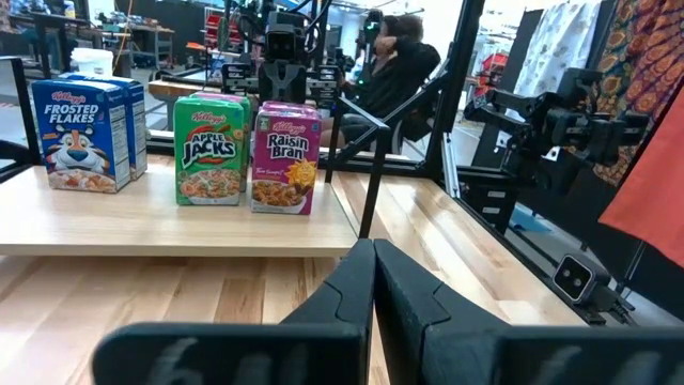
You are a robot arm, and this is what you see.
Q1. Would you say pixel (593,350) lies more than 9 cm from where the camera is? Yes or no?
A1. No.

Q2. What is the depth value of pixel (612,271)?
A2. About 232 cm.

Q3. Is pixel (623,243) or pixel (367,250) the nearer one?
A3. Pixel (367,250).

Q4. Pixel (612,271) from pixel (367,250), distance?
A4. About 291 cm.

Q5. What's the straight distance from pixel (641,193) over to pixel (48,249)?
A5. About 252 cm.

